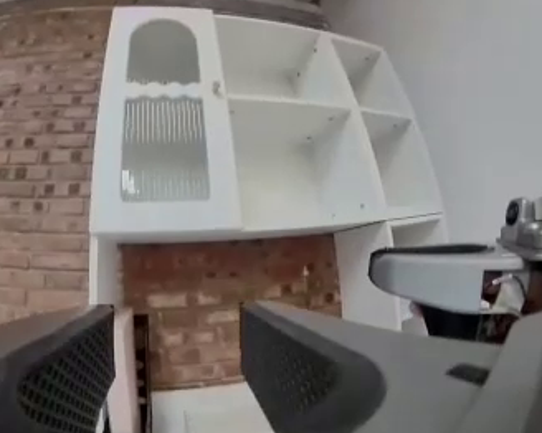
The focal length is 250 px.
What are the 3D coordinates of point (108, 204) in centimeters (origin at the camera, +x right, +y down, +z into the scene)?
(-29.8, -1.6, 39.7)

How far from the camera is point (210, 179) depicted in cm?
49.3

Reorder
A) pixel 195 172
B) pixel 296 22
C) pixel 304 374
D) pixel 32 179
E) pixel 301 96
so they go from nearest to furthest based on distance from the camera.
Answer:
pixel 304 374
pixel 195 172
pixel 32 179
pixel 301 96
pixel 296 22

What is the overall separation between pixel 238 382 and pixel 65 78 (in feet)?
4.085

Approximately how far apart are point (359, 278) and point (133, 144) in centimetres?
72.7

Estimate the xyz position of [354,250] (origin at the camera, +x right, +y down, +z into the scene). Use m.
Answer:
(0.255, 0.104, 0.805)

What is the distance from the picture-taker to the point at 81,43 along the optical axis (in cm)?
67.6

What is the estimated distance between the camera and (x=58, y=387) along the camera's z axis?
0.189ft

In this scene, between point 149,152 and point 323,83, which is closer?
point 149,152

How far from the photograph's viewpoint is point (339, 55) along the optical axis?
882 mm

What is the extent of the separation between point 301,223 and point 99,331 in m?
0.517

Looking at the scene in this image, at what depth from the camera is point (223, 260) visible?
2.641 feet

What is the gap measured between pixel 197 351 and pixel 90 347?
0.750m

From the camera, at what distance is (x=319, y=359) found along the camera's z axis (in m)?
0.082

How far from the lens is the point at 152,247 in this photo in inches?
27.85

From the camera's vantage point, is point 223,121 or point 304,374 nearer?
point 304,374

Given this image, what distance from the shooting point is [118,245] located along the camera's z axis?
658mm

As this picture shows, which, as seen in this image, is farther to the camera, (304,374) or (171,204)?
(171,204)

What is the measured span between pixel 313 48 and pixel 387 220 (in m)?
0.632

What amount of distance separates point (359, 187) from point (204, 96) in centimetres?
50.0

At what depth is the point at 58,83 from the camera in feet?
2.029

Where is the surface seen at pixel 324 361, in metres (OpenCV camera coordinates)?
(0.019, 0.046, 0.081)

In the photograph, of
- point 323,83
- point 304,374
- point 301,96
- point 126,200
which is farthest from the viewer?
point 301,96
